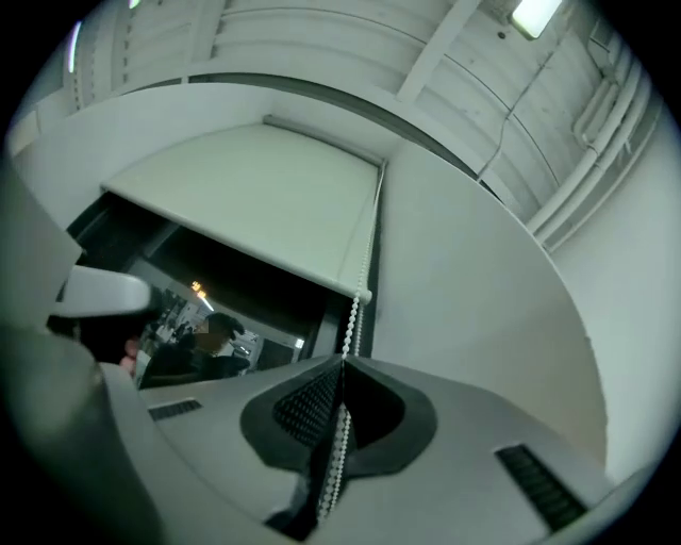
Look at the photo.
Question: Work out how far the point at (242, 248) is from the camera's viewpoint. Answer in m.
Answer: 0.235 meters

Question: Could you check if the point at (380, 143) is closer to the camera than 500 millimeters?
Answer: no

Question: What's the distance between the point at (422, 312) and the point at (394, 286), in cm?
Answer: 8.9 centimeters

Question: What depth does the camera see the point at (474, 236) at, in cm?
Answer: 14.0 centimeters

